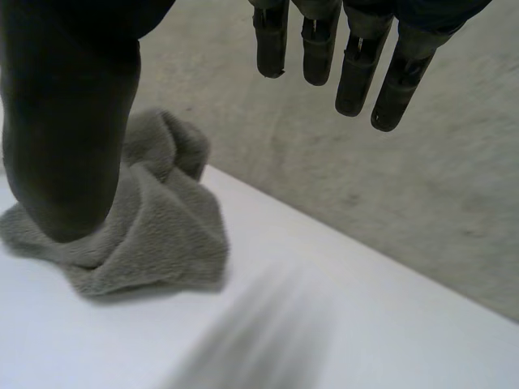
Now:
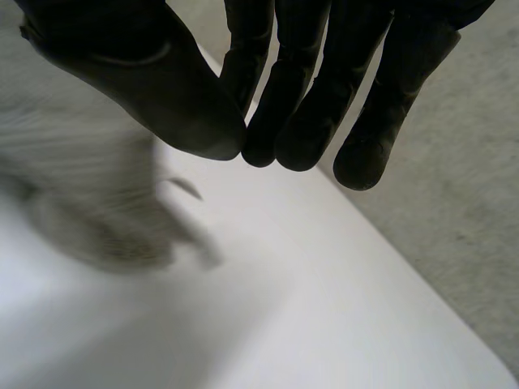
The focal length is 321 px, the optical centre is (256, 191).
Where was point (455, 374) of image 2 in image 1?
out of view
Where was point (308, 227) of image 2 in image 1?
[312, 295]
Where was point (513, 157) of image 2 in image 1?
[486, 138]
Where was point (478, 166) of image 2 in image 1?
[456, 157]
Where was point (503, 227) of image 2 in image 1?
[505, 210]
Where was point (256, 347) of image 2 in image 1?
out of view
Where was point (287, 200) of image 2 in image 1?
[279, 273]
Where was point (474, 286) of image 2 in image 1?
[502, 278]
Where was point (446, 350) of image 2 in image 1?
[508, 370]
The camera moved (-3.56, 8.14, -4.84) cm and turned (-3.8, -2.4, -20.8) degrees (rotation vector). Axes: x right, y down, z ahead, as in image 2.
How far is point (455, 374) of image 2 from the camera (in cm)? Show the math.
In image 1: out of view, so can't triangulate
Depth: about 46.3 cm
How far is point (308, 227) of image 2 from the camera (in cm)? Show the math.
In image 1: (312, 295)
Lens distortion: small
Corrected for the turn = (312, 295) rotated by (3.8, 2.4, 20.8) degrees = (288, 288)
Disparity in y = 288 - 227 = 61 px
Pixels from centre = 288 - 191 = 97 px
Depth = (focal length * move down - pixels from centre * move ahead) / disparity = (321 * 8.14 - 97 * (-4.84)) / 61 = (2612.94 - (-469.48)) / 61 = 3082.42 / 61 = 50.5 cm
